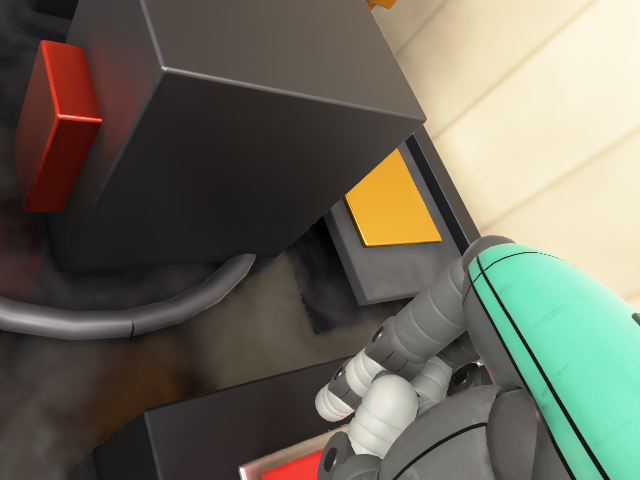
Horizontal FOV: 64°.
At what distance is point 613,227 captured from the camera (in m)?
0.484

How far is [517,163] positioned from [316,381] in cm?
39.9

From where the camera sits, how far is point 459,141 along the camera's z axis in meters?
0.606

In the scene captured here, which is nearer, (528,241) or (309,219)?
(309,219)

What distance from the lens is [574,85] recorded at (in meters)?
0.506

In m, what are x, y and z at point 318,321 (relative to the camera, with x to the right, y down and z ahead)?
(-0.001, 0.059, 0.373)

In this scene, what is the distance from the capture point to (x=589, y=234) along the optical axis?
50.1 cm

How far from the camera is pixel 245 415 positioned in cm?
22.3

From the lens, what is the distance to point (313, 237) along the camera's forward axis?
0.414m

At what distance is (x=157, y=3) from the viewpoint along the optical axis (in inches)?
7.54

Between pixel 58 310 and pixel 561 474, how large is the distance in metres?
0.254

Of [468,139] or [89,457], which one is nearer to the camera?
[89,457]

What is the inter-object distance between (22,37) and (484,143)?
0.454 metres

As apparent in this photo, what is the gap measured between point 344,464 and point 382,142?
18.2 centimetres

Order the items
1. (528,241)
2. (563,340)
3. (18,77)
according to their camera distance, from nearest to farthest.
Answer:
(563,340)
(18,77)
(528,241)

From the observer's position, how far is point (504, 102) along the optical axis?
0.562 m

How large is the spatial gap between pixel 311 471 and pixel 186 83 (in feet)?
0.481

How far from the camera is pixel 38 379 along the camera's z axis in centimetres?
25.1

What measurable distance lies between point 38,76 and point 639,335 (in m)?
0.246

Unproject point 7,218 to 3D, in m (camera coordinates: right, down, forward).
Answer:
(-0.171, -0.012, 0.281)

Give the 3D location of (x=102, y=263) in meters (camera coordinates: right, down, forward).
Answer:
(-0.123, 0.013, 0.290)

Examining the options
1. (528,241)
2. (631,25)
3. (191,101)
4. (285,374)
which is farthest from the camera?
(528,241)

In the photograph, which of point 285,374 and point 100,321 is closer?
point 285,374
